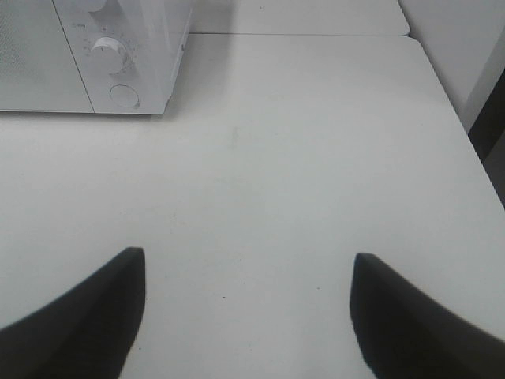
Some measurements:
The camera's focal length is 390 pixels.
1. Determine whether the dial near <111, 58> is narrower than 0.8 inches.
no
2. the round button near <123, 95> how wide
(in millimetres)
Close to 35 millimetres.
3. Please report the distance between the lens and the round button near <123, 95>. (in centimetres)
It's about 50.1 centimetres away.
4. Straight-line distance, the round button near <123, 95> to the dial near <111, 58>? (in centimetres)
Just about 6.3 centimetres.
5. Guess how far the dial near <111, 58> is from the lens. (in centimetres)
It's about 44.6 centimetres away.
